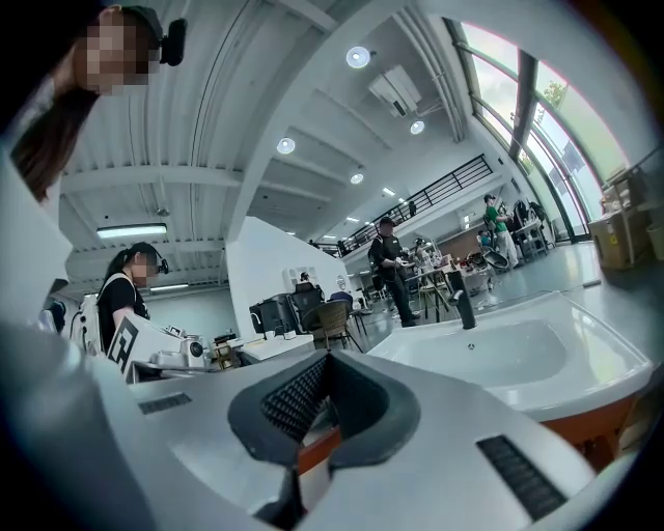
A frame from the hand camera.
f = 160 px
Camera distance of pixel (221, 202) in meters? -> 2.02
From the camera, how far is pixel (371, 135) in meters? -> 4.54
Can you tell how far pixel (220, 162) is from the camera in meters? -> 1.39
